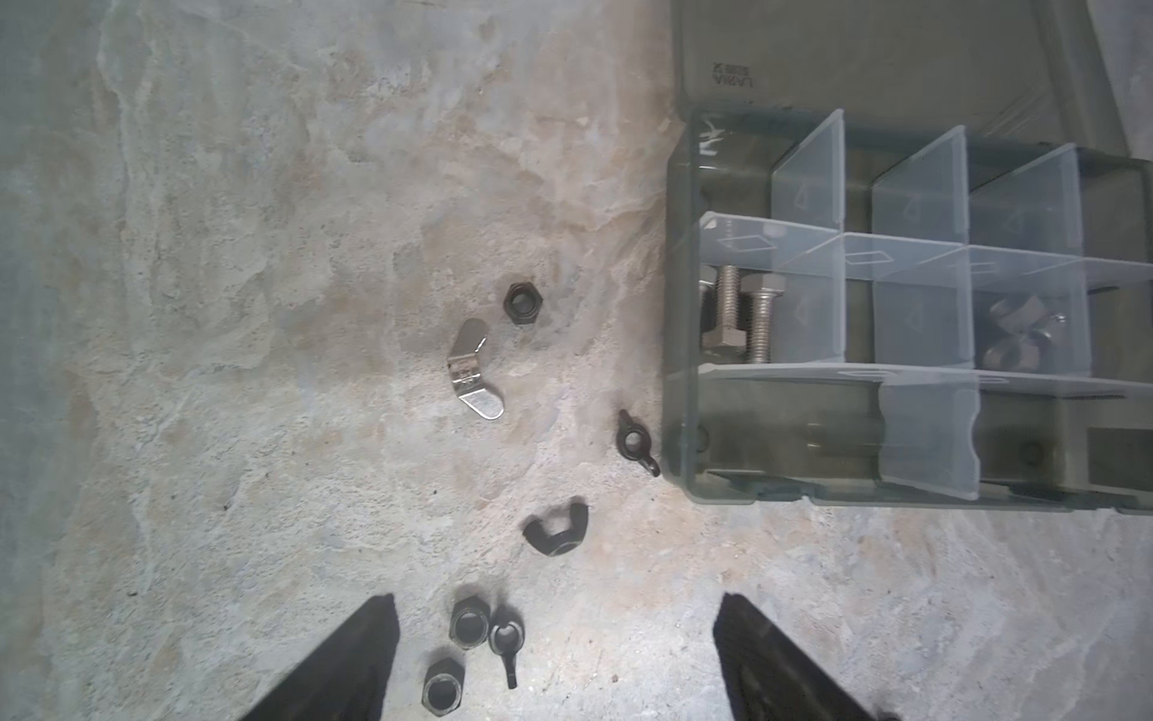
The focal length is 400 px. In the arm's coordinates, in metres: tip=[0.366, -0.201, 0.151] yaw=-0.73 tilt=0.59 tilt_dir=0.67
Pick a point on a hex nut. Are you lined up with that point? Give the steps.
Hex nut: at (522, 298)
Spot straight below the gripper: (524, 506)
Error right in the picture ≈ -0.003 m
Error up in the picture ≈ 0.113 m
Picture right, in the arm's axes = (cos(yaw), sin(yaw)) = (cos(-0.73), sin(-0.73)) = (0.745, -0.667)
Picture up, in the arm's axes = (-sin(yaw), cos(yaw)) = (0.667, 0.745)
Move = error right · picture right + error up · picture up = -0.003 · (0.745, -0.667) + 0.113 · (0.667, 0.745) = (0.073, 0.086) m
Goal = tip + move = (0.366, -0.201) + (0.073, 0.086) = (0.439, -0.115) m
Distance to move = √(0.073² + 0.086²) = 0.113 m
Lined up (within 0.02 m)? 0.113 ≥ 0.02, so no
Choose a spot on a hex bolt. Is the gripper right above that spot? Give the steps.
Hex bolt: at (762, 286)
Spot straight below the gripper: (524, 506)
Error right in the picture ≈ 0.140 m
Error up in the picture ≈ 0.120 m
Picture right, in the arm's axes = (cos(yaw), sin(yaw)) = (cos(-0.73), sin(-0.73)) = (0.745, -0.667)
Picture up, in the arm's axes = (-sin(yaw), cos(yaw)) = (0.667, 0.745)
Move = error right · picture right + error up · picture up = 0.140 · (0.745, -0.667) + 0.120 · (0.667, 0.745) = (0.184, -0.004) m
Goal = tip + move = (0.366, -0.201) + (0.184, -0.004) = (0.550, -0.205) m
Distance to move = √(0.184² + (-0.004)²) = 0.184 m
Lined up (within 0.02 m)? 0.184 ≥ 0.02, so no
